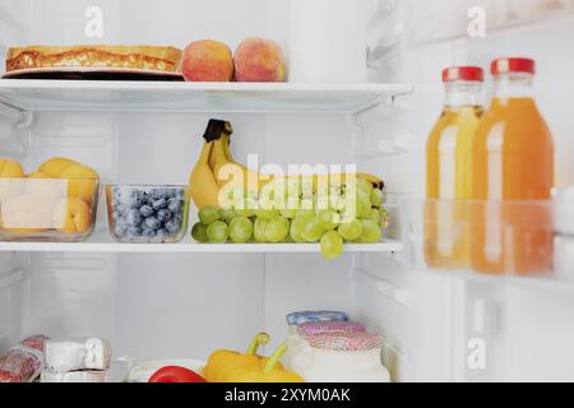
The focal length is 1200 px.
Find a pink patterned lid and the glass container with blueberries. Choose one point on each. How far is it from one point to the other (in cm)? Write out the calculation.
Pink patterned lid: pixel (346, 341), depth ≈ 148.3 cm
Glass container with blueberries: pixel (147, 213), depth ≈ 144.4 cm
Offset across the image ≈ 28.9 cm
Depth offset = 148.3 - 144.4 = 3.9 cm
Straight-line distance = √(offset across the image² + depth offset²) = √(28.9² + 3.9²) = 29.2 cm
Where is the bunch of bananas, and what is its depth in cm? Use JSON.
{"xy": [236, 174], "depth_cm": 159.1}
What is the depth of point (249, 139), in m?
1.678
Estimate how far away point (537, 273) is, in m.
1.052
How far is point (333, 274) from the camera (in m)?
1.721
